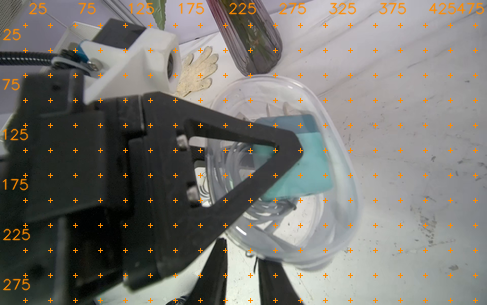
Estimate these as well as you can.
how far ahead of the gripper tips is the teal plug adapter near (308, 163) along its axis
22mm
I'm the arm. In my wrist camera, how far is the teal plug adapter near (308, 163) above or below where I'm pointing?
37mm up
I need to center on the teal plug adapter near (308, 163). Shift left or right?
right
